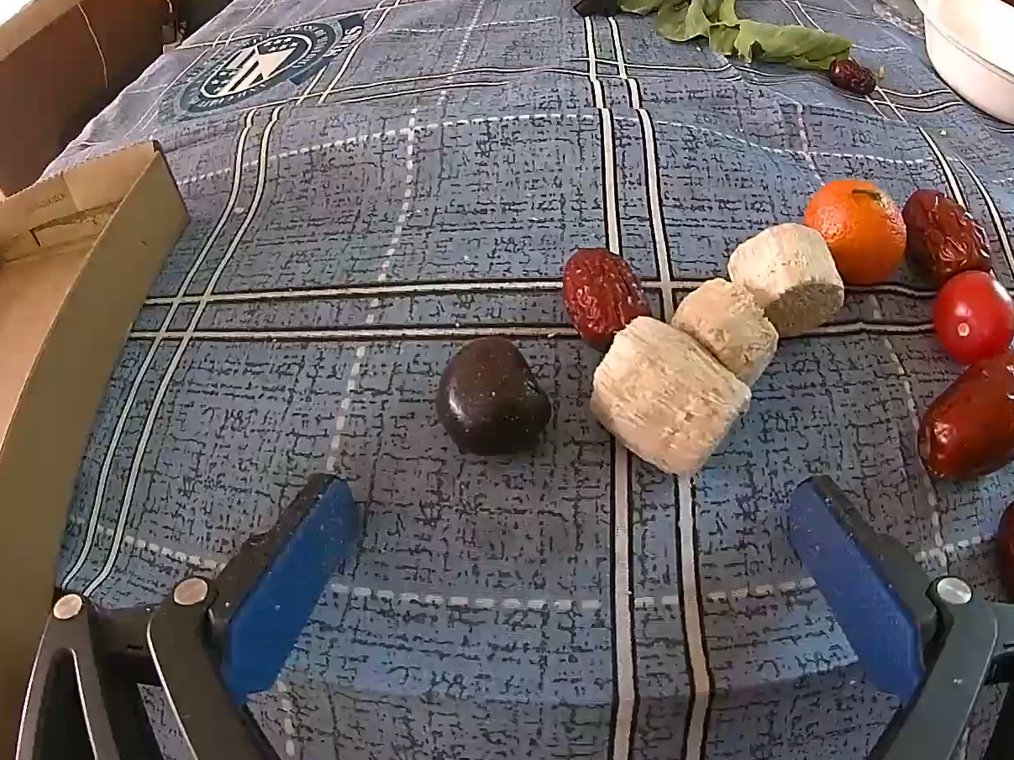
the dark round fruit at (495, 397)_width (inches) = 1
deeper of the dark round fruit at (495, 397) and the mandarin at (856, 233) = mandarin
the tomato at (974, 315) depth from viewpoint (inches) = 5
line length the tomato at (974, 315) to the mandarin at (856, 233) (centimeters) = 4
